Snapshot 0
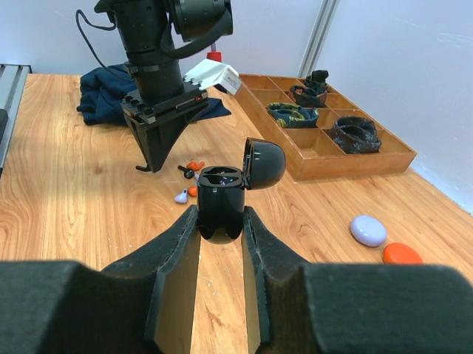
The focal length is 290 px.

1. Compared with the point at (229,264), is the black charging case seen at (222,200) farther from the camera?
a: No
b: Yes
a
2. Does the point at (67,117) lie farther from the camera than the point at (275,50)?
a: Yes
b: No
b
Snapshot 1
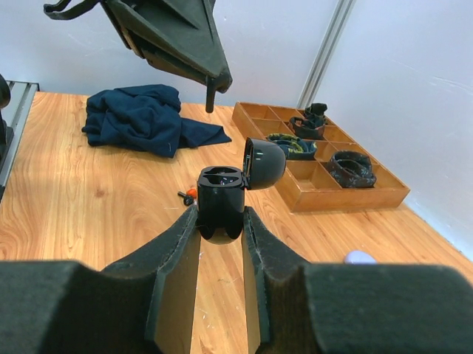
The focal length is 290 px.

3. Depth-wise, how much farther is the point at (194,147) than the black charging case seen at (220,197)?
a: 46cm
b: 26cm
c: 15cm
a
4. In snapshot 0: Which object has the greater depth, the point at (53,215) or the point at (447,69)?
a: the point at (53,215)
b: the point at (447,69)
b
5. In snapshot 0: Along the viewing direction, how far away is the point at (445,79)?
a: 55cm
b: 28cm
a
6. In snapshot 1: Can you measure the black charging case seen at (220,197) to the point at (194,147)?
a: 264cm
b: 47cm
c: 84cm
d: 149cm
b
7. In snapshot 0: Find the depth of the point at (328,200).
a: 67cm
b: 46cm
b
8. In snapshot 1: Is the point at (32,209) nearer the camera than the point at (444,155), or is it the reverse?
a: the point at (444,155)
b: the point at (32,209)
b
